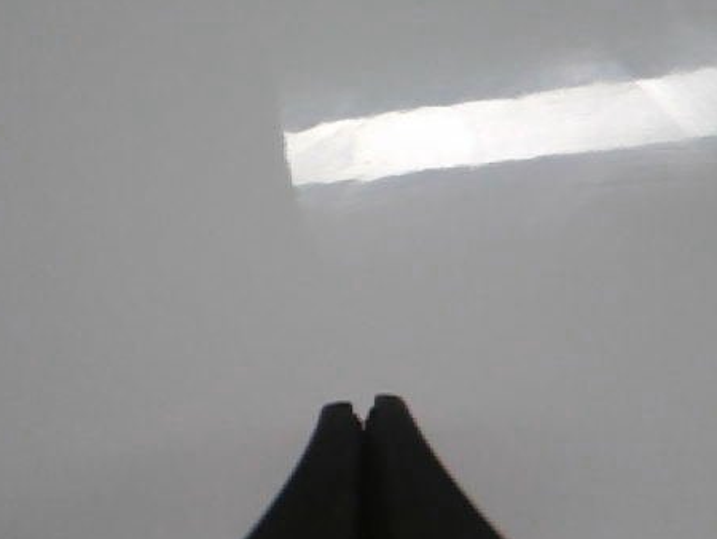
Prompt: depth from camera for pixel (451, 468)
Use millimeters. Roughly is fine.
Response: 230 mm

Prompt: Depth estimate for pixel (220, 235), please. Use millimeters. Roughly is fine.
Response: 261 mm

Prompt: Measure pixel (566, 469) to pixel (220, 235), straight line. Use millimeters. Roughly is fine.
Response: 131 mm

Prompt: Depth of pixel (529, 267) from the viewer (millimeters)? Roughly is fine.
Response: 244 mm

